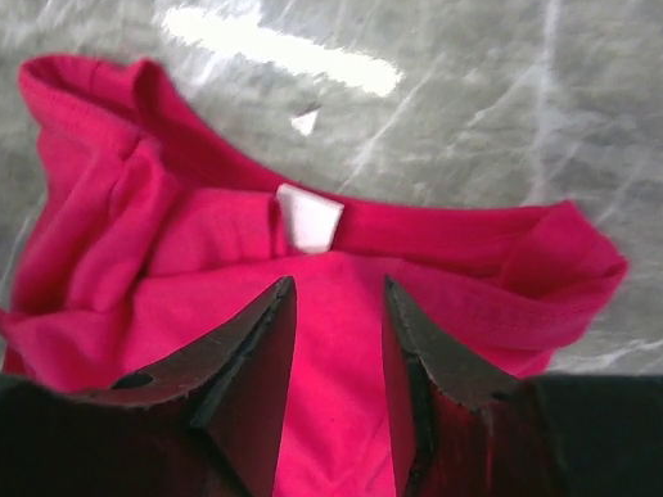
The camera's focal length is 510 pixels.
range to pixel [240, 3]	19.2 cm.
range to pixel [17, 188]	23.5 cm.
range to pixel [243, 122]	20.4 cm.
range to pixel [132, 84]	19.4 cm.
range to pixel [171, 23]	20.0 cm.
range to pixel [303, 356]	21.1 cm.
